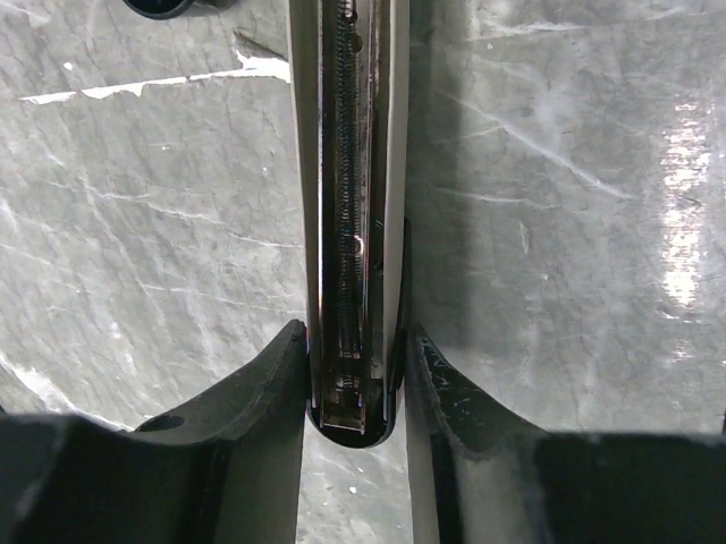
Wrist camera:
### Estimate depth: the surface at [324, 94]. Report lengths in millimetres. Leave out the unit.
115

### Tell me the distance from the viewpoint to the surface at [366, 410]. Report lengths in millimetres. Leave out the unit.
138

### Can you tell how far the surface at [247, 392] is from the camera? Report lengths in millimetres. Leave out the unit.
92

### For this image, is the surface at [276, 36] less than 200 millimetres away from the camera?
Yes.

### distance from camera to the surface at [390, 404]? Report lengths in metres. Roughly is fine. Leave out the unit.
0.14

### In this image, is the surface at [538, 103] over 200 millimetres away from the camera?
No.

